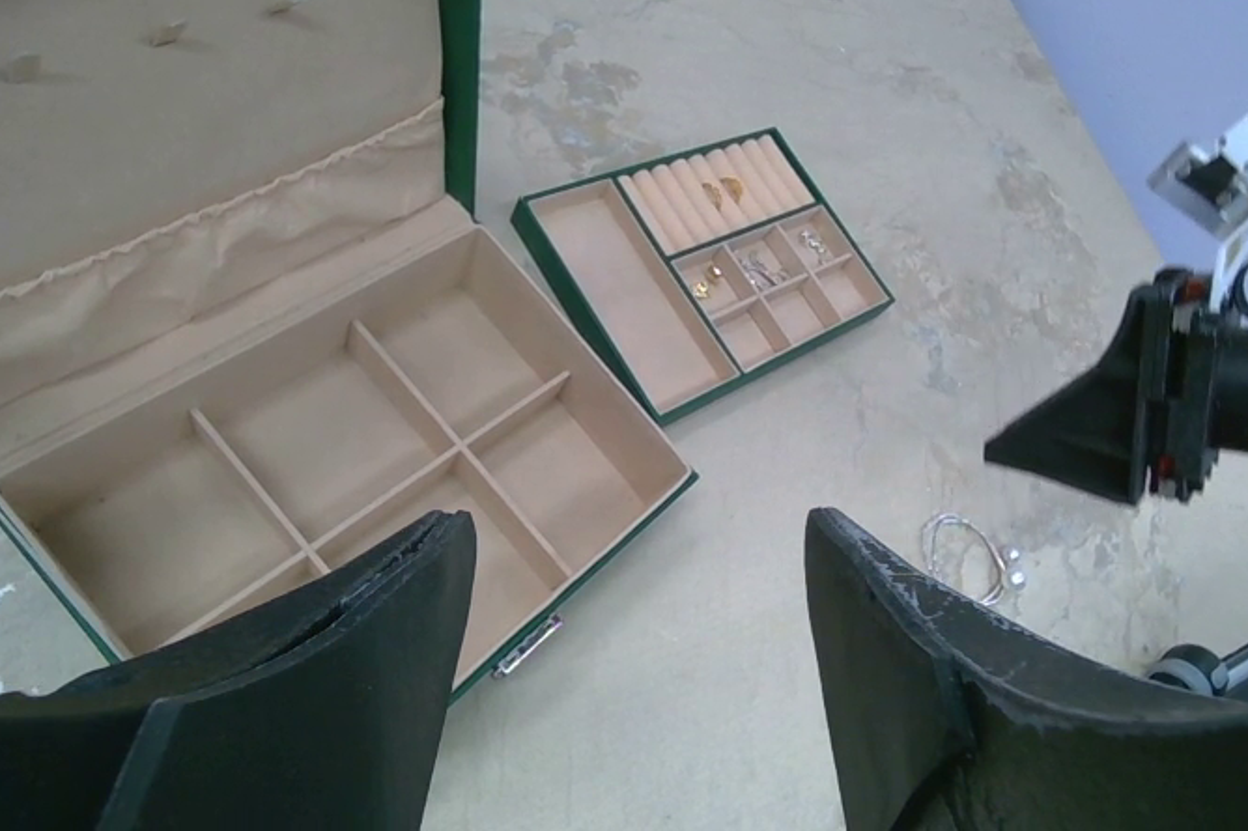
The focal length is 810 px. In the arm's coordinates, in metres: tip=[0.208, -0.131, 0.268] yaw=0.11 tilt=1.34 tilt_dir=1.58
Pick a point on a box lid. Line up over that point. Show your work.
Box lid: pixel (141, 88)
Spot straight below the gripper: (439, 694)
Error right in the picture ~ -0.136 m
Error up in the picture ~ 0.156 m
Picture right, in the arm's axes = (cos(yaw), sin(yaw)) = (cos(0.11), sin(0.11)) = (0.994, 0.110)
Picture up, in the arm's axes = (-sin(yaw), cos(yaw)) = (-0.110, 0.994)
Move = error right * picture right + error up * picture up = -0.136 * (0.994, 0.110) + 0.156 * (-0.110, 0.994) = (-0.152, 0.140) m
New position = tip + move = (0.208, -0.131) + (-0.152, 0.140) = (0.056, 0.009) m
Length of the move = sqrt((-0.152)**2 + 0.140**2) = 0.207 m
Lined up to begin with (within 0.02 m)? 0.207 >= 0.02, so no
